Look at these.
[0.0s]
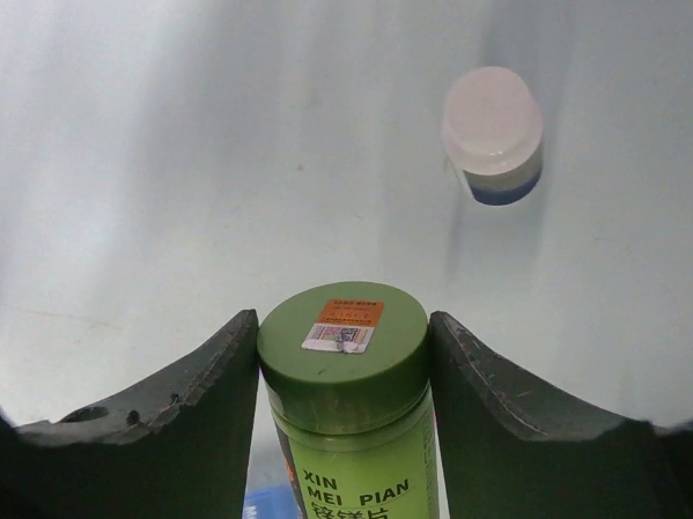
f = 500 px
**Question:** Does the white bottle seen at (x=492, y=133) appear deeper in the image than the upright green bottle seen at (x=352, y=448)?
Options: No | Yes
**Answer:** Yes

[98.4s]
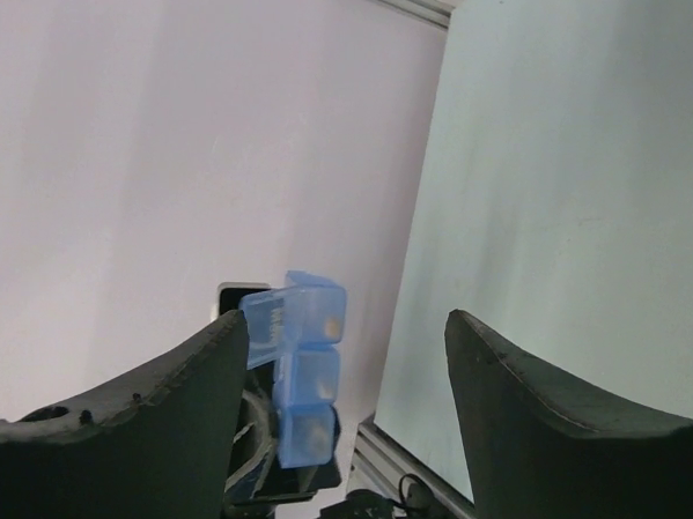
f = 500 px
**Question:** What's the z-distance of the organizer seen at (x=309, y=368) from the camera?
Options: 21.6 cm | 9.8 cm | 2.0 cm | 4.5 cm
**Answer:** 21.6 cm

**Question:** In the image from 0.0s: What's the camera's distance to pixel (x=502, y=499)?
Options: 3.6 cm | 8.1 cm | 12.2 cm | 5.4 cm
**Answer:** 8.1 cm

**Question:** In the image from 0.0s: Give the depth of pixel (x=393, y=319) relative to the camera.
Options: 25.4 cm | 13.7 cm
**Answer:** 13.7 cm

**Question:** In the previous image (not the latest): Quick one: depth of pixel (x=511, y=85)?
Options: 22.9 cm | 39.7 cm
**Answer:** 22.9 cm

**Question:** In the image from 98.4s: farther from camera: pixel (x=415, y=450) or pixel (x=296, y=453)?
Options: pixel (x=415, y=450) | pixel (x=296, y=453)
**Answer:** pixel (x=415, y=450)

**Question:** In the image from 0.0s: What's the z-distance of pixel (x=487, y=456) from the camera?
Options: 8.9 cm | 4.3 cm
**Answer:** 8.9 cm

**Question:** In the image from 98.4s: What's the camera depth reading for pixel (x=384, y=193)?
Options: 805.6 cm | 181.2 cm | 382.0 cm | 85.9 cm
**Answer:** 85.9 cm

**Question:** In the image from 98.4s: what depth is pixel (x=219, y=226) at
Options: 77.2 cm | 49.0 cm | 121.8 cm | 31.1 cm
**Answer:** 77.2 cm

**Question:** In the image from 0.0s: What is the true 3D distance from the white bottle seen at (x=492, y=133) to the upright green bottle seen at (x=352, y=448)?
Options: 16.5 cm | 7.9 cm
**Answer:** 16.5 cm

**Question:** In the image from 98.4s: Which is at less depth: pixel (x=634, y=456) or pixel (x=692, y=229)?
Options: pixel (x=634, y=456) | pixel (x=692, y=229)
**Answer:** pixel (x=634, y=456)

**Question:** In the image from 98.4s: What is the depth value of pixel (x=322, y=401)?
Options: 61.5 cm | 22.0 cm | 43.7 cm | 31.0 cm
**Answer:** 22.0 cm

